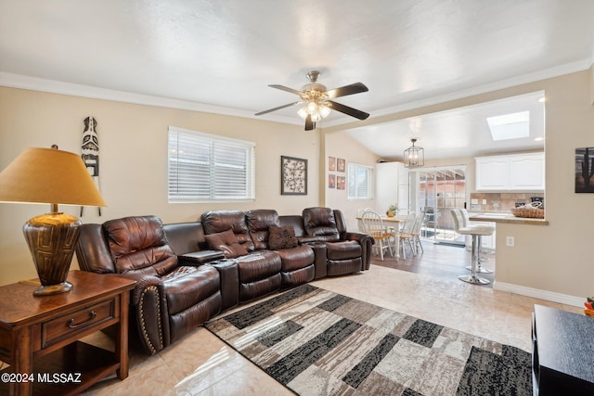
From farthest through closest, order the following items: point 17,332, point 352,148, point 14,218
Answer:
point 352,148 > point 14,218 > point 17,332

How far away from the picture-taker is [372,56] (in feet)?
8.70

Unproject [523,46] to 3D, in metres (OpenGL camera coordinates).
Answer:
(2.23, 1.49, -2.52)

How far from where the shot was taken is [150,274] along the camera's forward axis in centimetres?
263

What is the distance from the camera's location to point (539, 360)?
3.91 feet

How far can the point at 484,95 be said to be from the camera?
3504mm

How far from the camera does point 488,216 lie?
12.2ft

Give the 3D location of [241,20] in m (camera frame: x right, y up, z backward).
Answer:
(-0.44, 1.41, -2.04)

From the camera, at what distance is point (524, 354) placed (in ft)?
6.61

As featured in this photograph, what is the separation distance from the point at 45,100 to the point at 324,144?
14.0 ft

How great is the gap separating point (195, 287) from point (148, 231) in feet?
3.30

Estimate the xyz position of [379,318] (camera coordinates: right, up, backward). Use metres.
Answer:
(0.84, -1.23, -2.62)

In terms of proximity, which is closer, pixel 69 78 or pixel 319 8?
pixel 319 8

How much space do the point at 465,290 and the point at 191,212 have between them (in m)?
3.96

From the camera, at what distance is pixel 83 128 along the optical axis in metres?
2.97

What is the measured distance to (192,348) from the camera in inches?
84.0

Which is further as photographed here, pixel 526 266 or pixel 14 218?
pixel 526 266

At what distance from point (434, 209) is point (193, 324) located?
6960 mm

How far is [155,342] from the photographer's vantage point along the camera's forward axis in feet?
6.49

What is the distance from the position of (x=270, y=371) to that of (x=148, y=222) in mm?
2076

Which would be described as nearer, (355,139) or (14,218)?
(14,218)

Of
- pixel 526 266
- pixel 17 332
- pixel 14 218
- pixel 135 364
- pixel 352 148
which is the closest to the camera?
pixel 17 332

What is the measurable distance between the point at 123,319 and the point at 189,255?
4.07 ft
